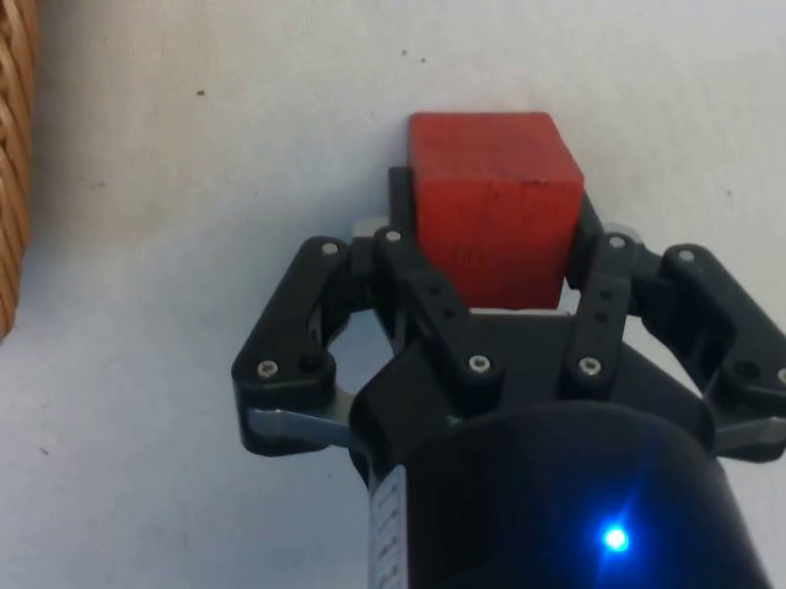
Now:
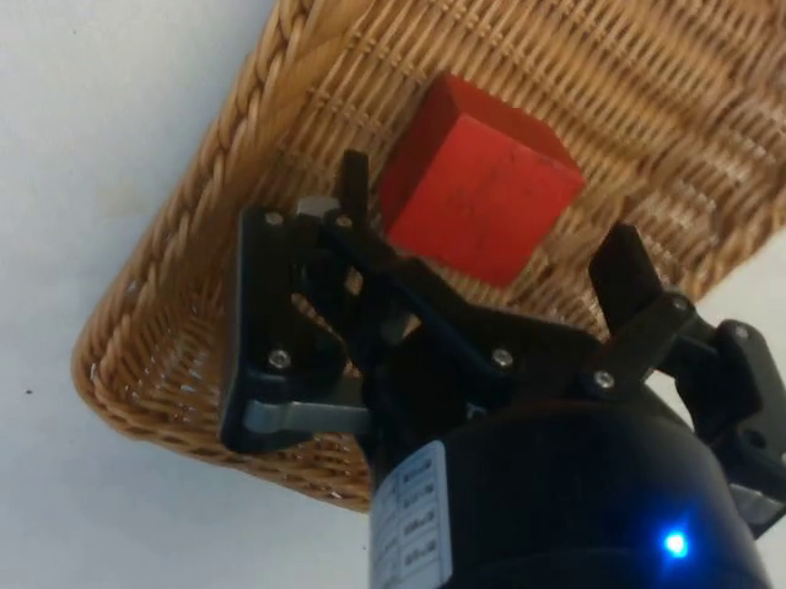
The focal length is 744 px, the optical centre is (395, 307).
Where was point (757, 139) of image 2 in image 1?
out of view
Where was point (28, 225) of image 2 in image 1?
out of view
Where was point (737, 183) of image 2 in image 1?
out of view
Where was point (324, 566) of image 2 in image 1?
[15, 482]
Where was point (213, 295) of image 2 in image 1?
out of view
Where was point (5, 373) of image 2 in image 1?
out of view
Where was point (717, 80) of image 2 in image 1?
out of view
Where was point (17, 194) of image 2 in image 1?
out of view
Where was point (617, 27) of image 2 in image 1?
out of view
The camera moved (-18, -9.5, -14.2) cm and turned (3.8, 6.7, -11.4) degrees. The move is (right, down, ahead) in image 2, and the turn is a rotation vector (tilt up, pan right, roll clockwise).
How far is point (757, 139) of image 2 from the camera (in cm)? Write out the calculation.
Match in image 1: out of view, so can't triangulate
Estimated depth: about 27.3 cm
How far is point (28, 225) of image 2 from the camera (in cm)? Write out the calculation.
Match in image 1: out of view, so can't triangulate
Estimated depth: about 30.4 cm
